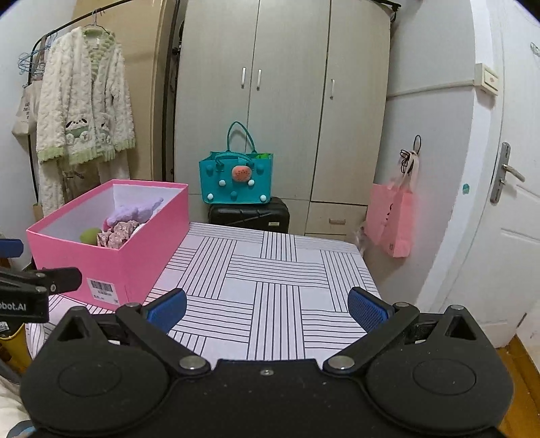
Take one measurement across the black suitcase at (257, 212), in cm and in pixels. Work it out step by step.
True size ≈ 33.4 cm
Opposite edges: (210, 207), (289, 216)
Size in the image = √((289 − 210)² + (216 − 207)²) = 80 px
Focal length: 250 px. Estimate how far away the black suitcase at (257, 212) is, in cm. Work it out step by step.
Depth = focal length × true size ÷ size in the image = 250 × 33.4 ÷ 80 = 104.4 cm
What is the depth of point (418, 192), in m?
0.830
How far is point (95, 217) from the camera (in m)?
0.441
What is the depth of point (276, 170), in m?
1.178
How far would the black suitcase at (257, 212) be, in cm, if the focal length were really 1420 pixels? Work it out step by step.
Depth = focal length × true size ÷ size in the image = 1420 × 33.4 ÷ 80 = 592.9 cm
